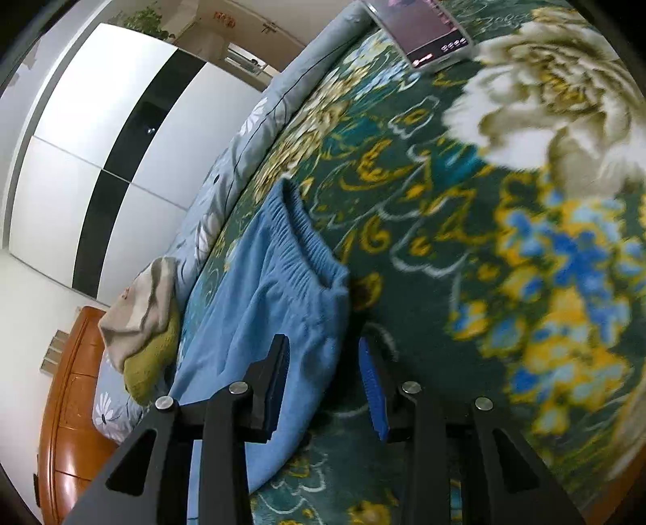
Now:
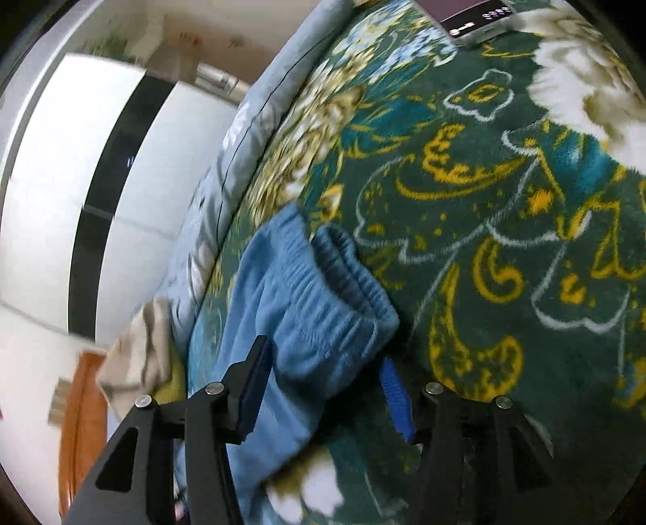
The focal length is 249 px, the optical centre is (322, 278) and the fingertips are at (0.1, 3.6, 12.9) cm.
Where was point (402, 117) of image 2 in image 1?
[361, 132]
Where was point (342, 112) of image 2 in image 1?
[330, 121]
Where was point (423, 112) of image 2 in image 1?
[374, 129]
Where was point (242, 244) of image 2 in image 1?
[244, 216]
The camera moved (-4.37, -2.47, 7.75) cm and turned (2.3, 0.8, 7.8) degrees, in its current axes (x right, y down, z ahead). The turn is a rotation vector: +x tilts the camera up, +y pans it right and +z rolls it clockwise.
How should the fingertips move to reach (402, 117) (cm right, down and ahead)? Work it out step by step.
Match in image 1: (361, 132)
Lens distortion: too large to triangulate
Depth by eye ≈ 15.1 cm
Right of the camera ≈ 6.0 cm
Down from the camera ≈ -12.1 cm
Offset = (right, down, depth) − fingertips = (6.0, -12.1, 15.1) − (0.1, 3.6, 12.9) = (5.9, -15.7, 2.2) cm
Between the fingers? no
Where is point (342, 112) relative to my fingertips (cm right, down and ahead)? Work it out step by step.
Match in image 1: (330, 121)
Lens distortion: too large to triangulate
Depth by eye ≈ 22.7 cm
Right of the camera ≈ 2.2 cm
Down from the camera ≈ -18.0 cm
Offset = (right, down, depth) − fingertips = (2.2, -18.0, 22.7) − (0.1, 3.6, 12.9) = (2.1, -21.6, 9.8) cm
Between the fingers? no
